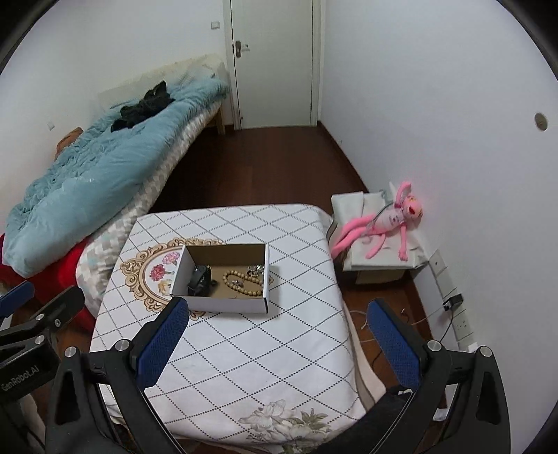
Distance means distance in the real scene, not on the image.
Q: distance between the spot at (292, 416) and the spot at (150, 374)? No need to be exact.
33 cm
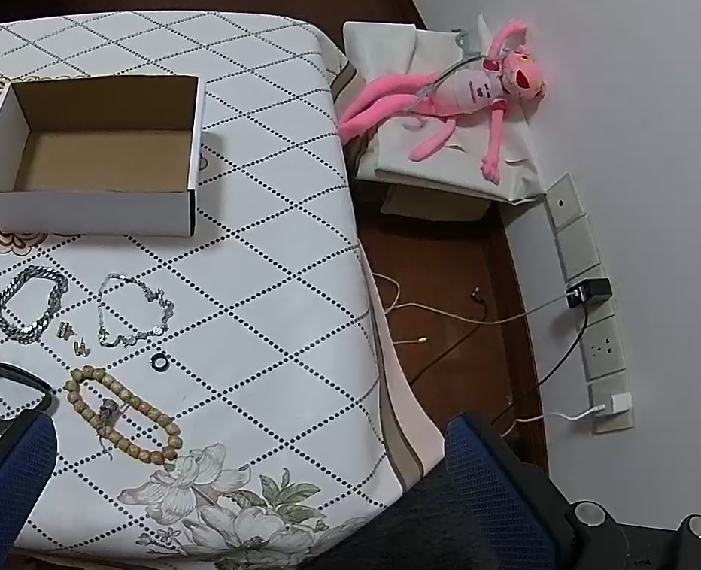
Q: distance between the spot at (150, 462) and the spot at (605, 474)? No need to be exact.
72 cm
